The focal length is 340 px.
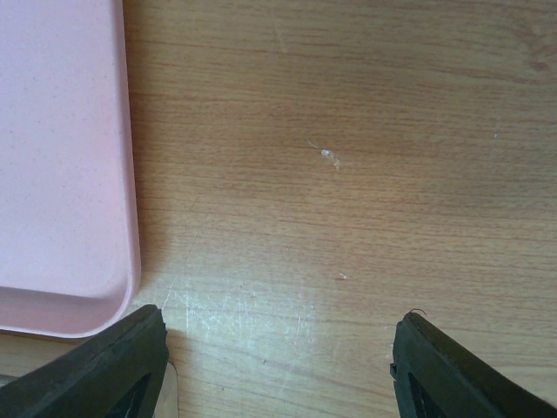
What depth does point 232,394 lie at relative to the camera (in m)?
0.155

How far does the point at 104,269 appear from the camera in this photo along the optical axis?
14.1 cm

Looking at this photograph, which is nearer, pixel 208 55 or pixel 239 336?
pixel 208 55

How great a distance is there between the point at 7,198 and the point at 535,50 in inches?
7.73

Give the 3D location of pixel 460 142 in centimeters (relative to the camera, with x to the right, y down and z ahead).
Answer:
(6.0, -2.2, 11.2)

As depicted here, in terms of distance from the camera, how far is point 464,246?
0.122 meters

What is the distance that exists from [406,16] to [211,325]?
0.134 meters

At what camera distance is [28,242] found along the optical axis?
142 mm

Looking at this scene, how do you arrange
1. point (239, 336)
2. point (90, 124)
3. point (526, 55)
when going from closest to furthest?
point (526, 55) < point (90, 124) < point (239, 336)

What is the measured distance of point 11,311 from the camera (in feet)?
0.476

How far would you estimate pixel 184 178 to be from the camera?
12.7 centimetres

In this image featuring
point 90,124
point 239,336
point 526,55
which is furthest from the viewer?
point 239,336

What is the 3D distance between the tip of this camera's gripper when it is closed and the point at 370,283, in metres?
0.049

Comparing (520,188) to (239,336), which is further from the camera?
(239,336)

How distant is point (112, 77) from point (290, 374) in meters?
0.137

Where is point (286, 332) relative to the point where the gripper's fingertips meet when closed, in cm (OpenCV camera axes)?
(0.2, 1.8, 4.6)

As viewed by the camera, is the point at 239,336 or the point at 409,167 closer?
the point at 409,167

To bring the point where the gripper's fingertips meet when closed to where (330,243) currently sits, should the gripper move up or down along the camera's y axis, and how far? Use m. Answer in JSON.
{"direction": "up", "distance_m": 0.021}

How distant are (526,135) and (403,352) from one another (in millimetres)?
80

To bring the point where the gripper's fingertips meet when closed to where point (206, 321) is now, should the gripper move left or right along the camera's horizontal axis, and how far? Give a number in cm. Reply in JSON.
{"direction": "left", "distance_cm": 3.2}

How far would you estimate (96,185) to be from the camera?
5.15 inches

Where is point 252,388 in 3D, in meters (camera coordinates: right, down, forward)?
(-0.012, 0.081, 0.153)

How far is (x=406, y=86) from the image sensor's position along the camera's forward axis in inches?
4.29

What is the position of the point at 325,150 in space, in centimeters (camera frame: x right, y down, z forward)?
(1.6, -2.0, 11.8)

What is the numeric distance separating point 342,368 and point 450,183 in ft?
0.286

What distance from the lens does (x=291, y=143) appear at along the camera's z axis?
0.390 feet

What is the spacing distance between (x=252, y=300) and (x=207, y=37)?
9.9cm
